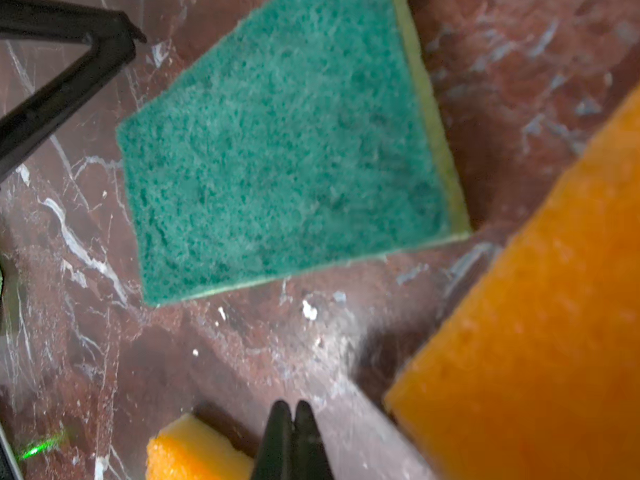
Depth of the spot at pixel (339, 301) minus depth of the spot at pixel (630, 26)?

0.041 meters

Could you tell me how far apart the spot at pixel (339, 301) and the spot at pixel (630, 26) really are?

0.088 meters

Give me the depth of the spot at pixel (478, 159).

0.088 meters

I'd like the distance from the camera to the spot at pixel (511, 417).

0.066 meters

Can you measure the spot at pixel (471, 33) to the spot at pixel (31, 169)?

0.287 meters

Tell which is farther away: the spot at pixel (31, 169) or the spot at pixel (471, 33).

The spot at pixel (31, 169)

The spot at pixel (353, 437) — depth?

0.114 meters

What's the as-the-crow-flies distance from the spot at pixel (353, 437) to the spot at pixel (511, 417)?

0.061 meters

